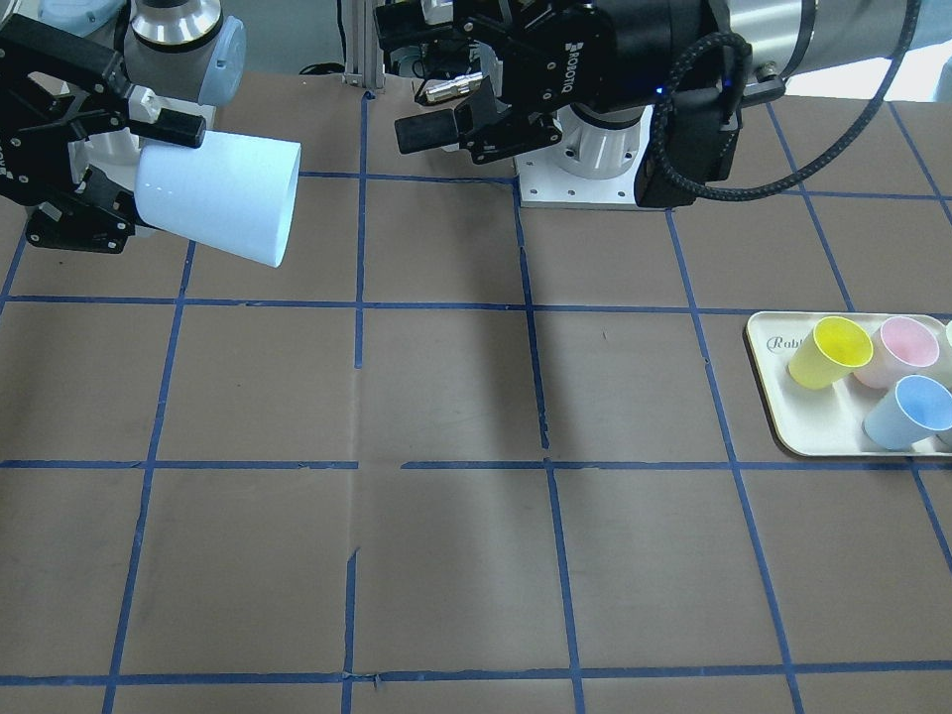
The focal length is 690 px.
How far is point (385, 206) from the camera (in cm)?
106.3
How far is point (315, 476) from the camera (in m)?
0.841
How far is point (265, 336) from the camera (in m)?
0.938
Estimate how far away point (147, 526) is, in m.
0.803
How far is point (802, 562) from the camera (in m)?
0.820
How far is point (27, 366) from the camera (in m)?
0.902
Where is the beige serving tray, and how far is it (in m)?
(832, 418), 0.909 m
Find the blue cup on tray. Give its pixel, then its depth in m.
(917, 408), 0.872 m
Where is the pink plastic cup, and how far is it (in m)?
(901, 346), 0.918 m
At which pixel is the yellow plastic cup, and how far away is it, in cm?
(834, 347), 91.9 cm
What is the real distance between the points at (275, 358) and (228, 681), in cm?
39.3
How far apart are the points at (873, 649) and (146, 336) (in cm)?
95.7
